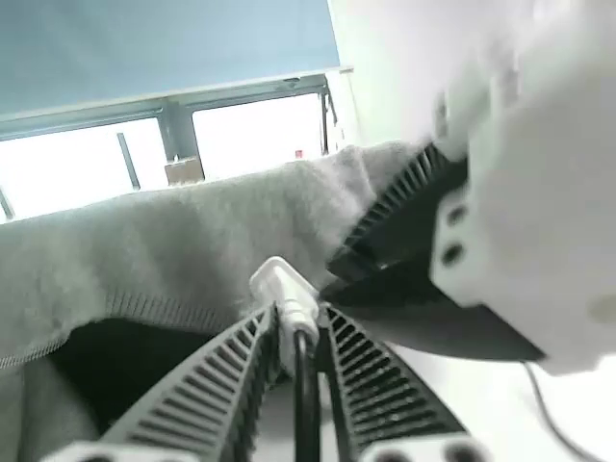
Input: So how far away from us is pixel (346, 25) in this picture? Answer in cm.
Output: 201.9
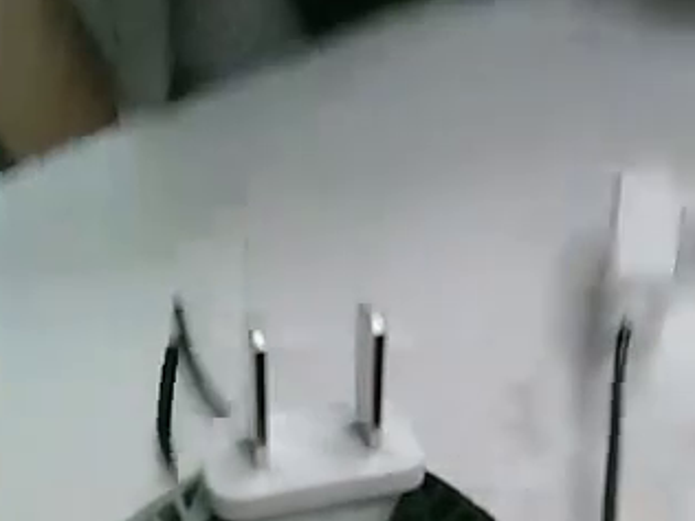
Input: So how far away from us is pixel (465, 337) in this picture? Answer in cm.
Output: 33.1
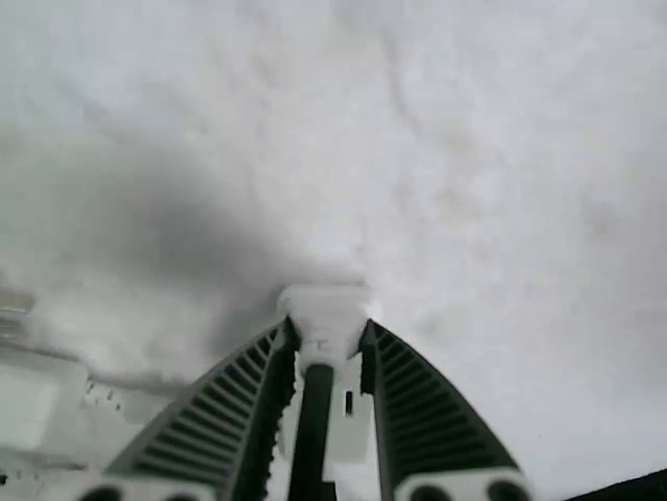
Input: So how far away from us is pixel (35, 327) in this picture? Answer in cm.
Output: 14.7
